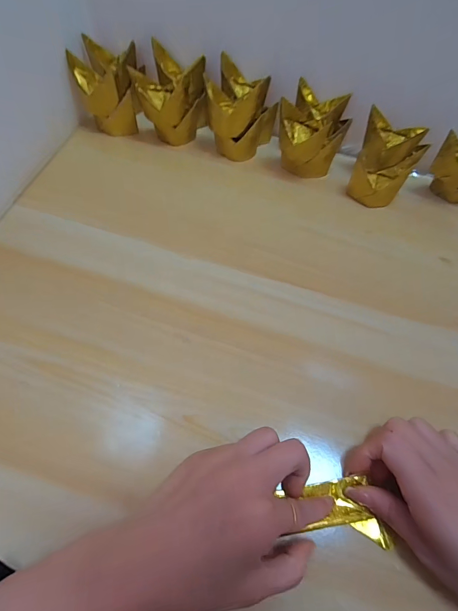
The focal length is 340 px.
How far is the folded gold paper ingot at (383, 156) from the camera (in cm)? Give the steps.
Edge pixels: (403, 128), (368, 208)
Physical size ≈ 9.0 cm
Size in pixels = √((403 − 368)² + (208 − 128)²) = 87 px
Distance from the camera = focal length × physical size ÷ size in pixels = 340 × 9.0 ÷ 87 = 35.2 cm
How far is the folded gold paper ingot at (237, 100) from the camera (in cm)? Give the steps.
Edge pixels: (224, 51), (233, 161)
Physical size ≈ 12.1 cm
Size in pixels = √((233 − 224)² + (161 − 51)²) = 110 px
Distance from the camera = focal length × physical size ÷ size in pixels = 340 × 12.1 ÷ 110 = 37.4 cm
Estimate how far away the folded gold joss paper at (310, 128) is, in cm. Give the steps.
Edge pixels: (303, 78), (303, 178)
Physical size ≈ 10.8 cm
Size in pixels = 178 − 78 = 100 px
Distance from the camera = focal length × physical size ÷ size in pixels = 340 × 10.8 ÷ 100 = 36.7 cm
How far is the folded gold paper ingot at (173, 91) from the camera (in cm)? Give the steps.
Edge pixels: (160, 42), (160, 140)
Physical size ≈ 10.9 cm
Size in pixels = 140 − 42 = 98 px
Distance from the camera = focal length × physical size ÷ size in pixels = 340 × 10.9 ÷ 98 = 37.8 cm
